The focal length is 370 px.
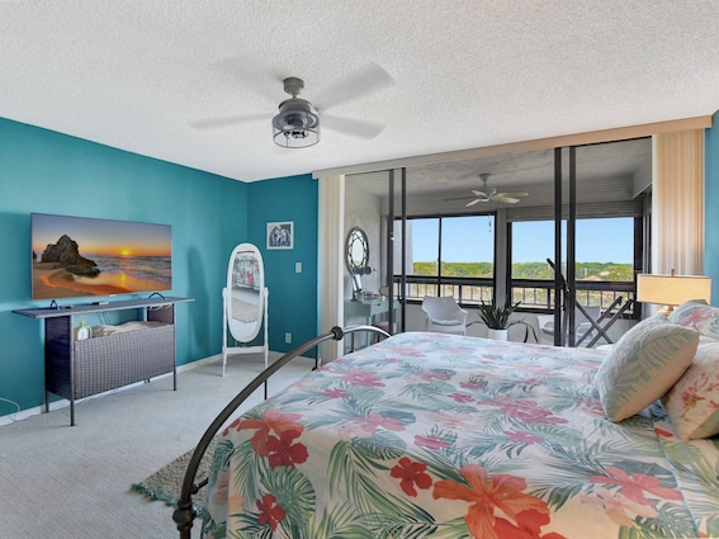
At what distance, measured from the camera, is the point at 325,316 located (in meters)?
4.46

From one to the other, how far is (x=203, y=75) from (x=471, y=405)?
223cm

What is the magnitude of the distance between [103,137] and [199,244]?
150 centimetres

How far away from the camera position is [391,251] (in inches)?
171

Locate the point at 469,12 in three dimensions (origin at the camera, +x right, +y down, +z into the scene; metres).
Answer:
(0.48, -1.13, 1.64)

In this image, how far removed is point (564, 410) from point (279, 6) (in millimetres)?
1969

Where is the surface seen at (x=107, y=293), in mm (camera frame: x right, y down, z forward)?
(-2308, 220, 3241)

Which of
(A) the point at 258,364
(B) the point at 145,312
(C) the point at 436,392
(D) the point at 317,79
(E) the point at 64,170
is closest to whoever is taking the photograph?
(C) the point at 436,392

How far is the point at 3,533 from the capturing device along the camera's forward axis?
62.9 inches

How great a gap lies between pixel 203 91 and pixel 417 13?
1.43 m

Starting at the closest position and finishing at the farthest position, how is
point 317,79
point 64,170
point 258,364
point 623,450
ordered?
point 623,450
point 317,79
point 64,170
point 258,364

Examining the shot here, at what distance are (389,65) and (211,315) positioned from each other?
3571 millimetres

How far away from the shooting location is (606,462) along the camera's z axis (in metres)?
0.99

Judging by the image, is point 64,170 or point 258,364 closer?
point 64,170

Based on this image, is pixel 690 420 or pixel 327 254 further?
pixel 327 254

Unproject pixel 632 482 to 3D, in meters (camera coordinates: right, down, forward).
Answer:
(0.64, 0.50, 0.90)

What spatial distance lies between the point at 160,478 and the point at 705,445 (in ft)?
7.83

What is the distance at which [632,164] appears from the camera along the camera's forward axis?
12.1ft

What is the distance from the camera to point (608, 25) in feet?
5.80

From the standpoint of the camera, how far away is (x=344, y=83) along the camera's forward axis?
224 cm

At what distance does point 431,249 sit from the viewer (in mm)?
5856

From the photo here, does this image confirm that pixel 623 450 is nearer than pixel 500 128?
Yes

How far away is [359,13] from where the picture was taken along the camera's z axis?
5.36 feet
